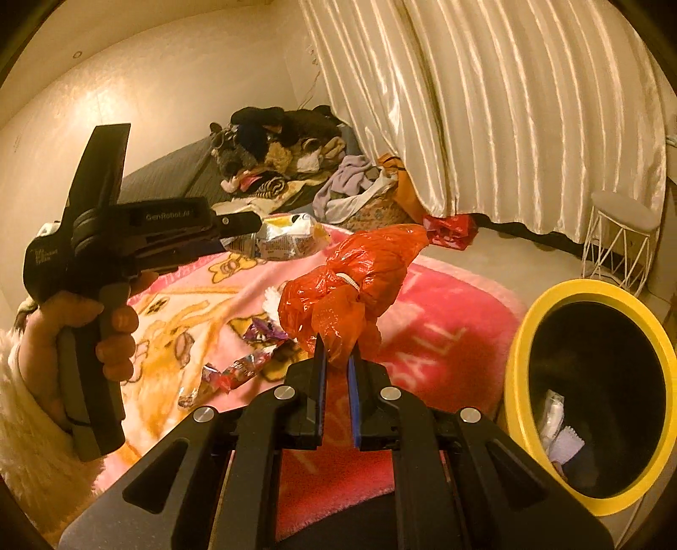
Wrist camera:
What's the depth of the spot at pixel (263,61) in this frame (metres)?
Depth: 1.9 meters.

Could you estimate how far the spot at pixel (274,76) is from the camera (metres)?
Maybe 2.0 meters.

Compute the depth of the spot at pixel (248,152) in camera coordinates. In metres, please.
1.6 meters.

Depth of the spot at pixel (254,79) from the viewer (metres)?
About 1.9 meters from the camera.

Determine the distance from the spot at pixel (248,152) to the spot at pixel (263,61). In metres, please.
Approximately 1.4 meters.

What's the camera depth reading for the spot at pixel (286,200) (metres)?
The camera is 1.7 meters from the spot at pixel (286,200).

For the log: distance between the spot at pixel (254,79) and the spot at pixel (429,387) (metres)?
Straight line: 2.8 meters.

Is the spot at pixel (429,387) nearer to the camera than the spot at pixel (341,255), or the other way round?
Pretty sure it's the spot at pixel (341,255).

